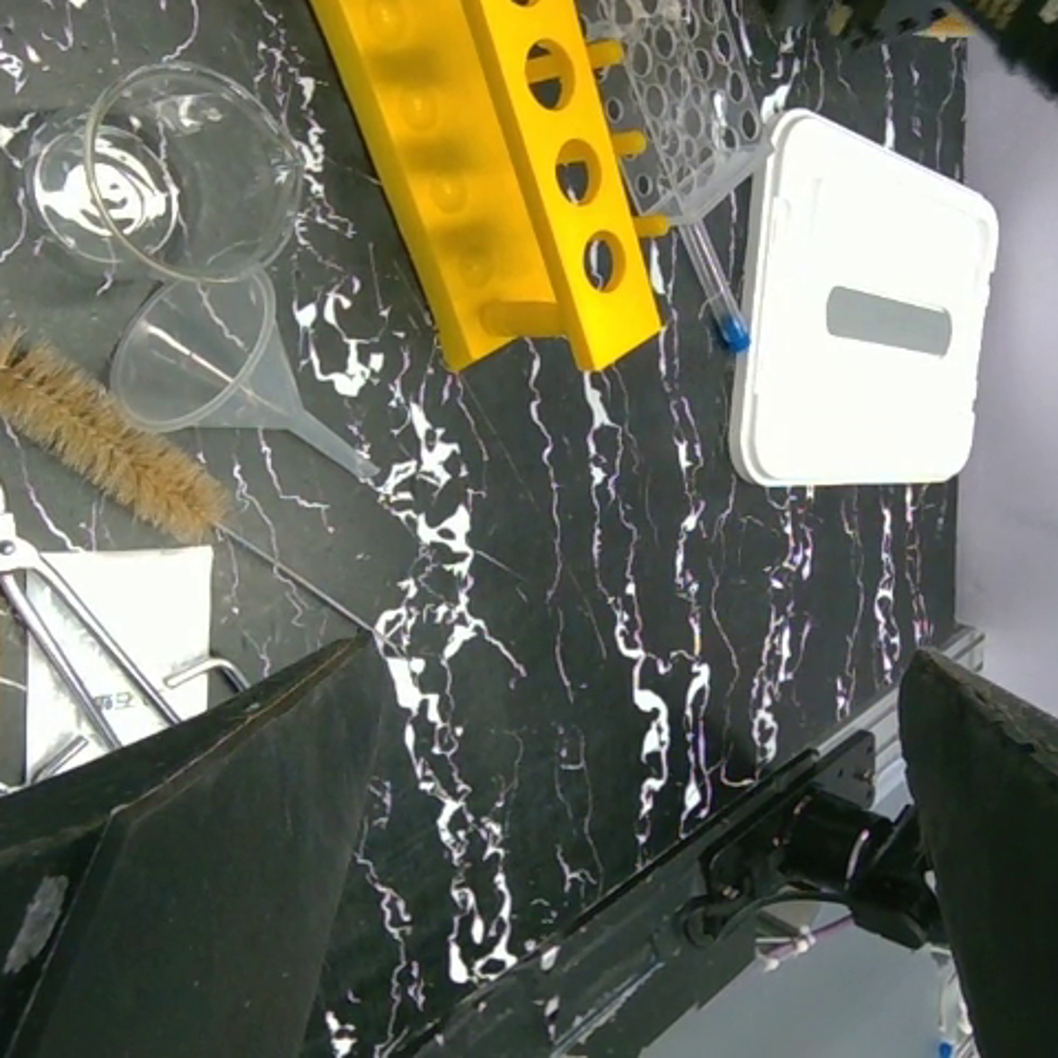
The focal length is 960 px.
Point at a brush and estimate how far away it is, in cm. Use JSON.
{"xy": [31, 386], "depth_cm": 28.0}
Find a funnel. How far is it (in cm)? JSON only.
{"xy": [201, 364], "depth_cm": 33.2}
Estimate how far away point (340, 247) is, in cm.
36.4
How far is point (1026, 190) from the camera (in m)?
0.71
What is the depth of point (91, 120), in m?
0.29
